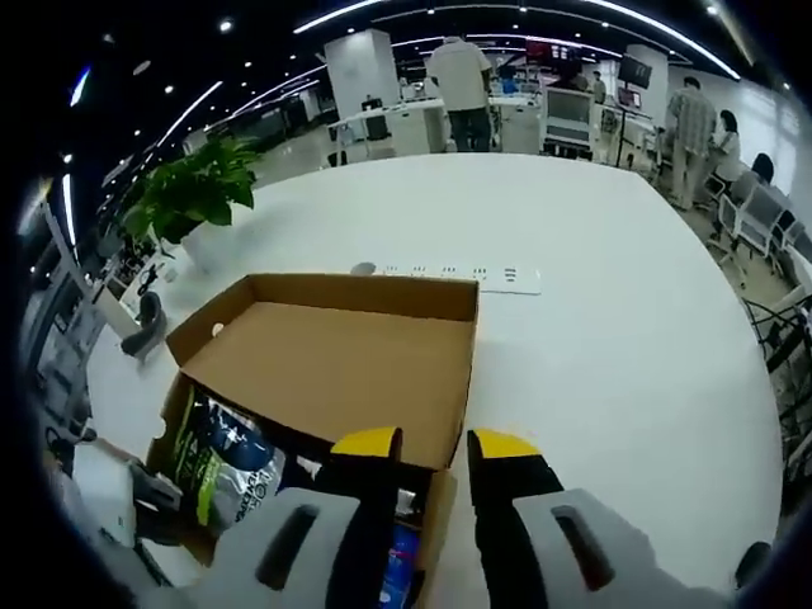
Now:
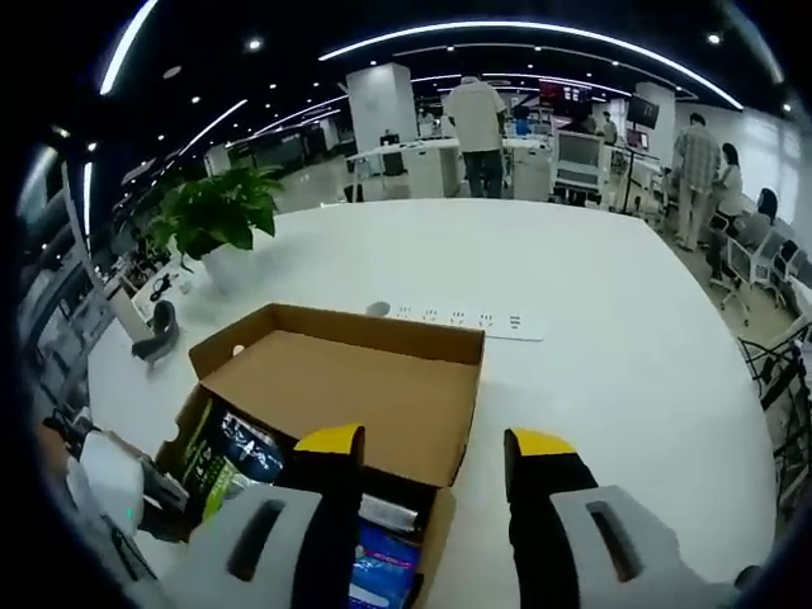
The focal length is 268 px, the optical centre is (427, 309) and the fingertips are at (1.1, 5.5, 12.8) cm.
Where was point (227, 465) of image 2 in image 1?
[213, 456]
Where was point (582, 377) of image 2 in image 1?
[584, 333]
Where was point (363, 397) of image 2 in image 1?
[350, 368]
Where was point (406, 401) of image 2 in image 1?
[393, 369]
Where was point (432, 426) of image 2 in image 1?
[421, 397]
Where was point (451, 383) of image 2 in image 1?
[444, 343]
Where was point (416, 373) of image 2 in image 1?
[406, 334]
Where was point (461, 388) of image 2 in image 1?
[455, 349]
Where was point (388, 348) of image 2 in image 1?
[375, 309]
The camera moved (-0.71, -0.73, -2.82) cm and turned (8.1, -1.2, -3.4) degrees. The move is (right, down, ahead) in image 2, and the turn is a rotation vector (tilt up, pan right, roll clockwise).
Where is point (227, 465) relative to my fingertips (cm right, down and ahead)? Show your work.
Match in image 1: (213, 456)
Lens distortion: too large to triangulate
Estimated depth ~ 16.6 cm
Right of the camera ~ -18.9 cm
Down from the camera ~ 14.7 cm
Offset = (right, down, depth) - fingertips = (-18.9, 14.7, 16.6) - (1.1, 5.5, 12.8) = (-20.0, 9.2, 3.8) cm
Between the fingers? no
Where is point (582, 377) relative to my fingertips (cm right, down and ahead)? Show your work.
Match in image 1: (584, 333)
Lens distortion: too large to triangulate
Estimated depth ~ 28.6 cm
Right of the camera ~ 19.4 cm
Down from the camera ~ 8.4 cm
Offset = (right, down, depth) - fingertips = (19.4, 8.4, 28.6) - (1.1, 5.5, 12.8) = (18.3, 2.9, 15.8) cm
Between the fingers? no
